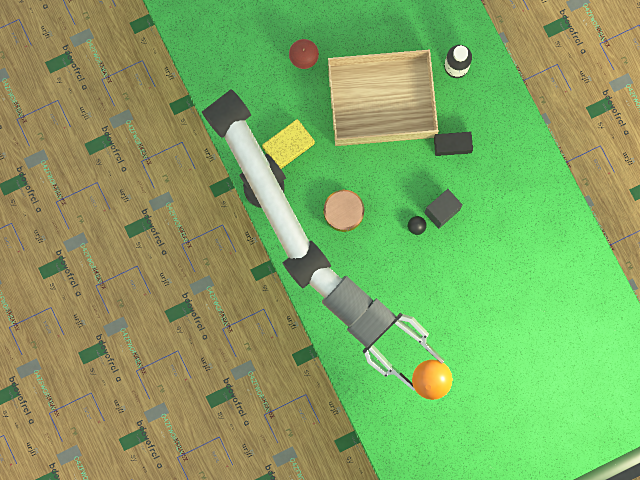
distance from camera to the spot at x=291, y=328 (metres) = 4.28
distance from camera to the ball @ x=417, y=225 (metres) = 3.62
distance from camera to the sponge @ x=288, y=144 (metres) = 3.65
distance from camera to the box @ x=453, y=143 (metres) = 3.65
distance from camera to the block @ x=443, y=208 (metres) = 3.60
distance from camera to the spot at x=49, y=387 (metres) = 4.25
